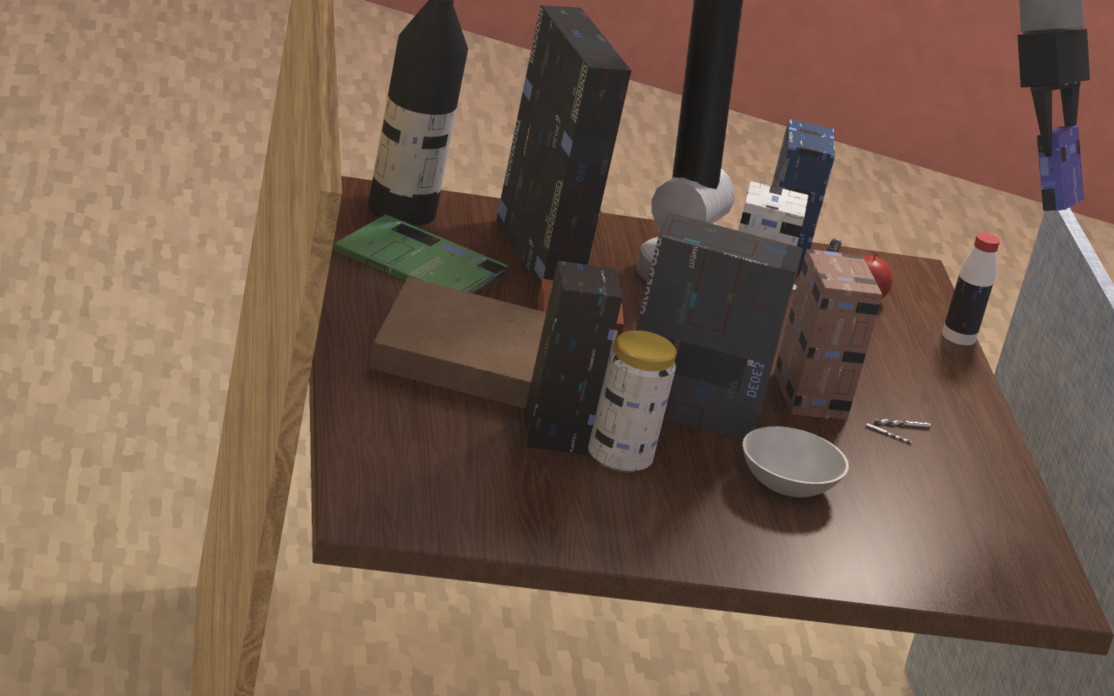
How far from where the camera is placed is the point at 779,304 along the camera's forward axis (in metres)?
3.094

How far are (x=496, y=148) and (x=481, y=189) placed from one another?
205 mm

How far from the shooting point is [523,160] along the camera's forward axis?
3.478 metres

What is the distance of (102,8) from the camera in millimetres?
5666

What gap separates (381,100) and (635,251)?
2047mm

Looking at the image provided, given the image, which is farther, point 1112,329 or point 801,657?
point 801,657

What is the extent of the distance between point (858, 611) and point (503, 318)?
59.3cm

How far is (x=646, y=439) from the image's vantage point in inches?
119.74

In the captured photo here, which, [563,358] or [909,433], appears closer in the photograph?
[563,358]

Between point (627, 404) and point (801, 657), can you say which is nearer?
point (627, 404)

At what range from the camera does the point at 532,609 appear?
4.009 meters

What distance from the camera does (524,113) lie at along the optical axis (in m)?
3.477

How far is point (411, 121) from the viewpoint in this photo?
343.7 cm

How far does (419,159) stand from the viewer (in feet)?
11.356

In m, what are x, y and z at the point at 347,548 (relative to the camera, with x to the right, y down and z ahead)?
(-0.213, 0.205, 2.826)

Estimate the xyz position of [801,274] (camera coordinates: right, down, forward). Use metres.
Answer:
(0.289, -0.087, 3.273)

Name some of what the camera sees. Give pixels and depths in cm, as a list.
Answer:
- bowl [794,461]: 314.1 cm

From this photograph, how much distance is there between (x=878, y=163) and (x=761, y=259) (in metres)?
2.715
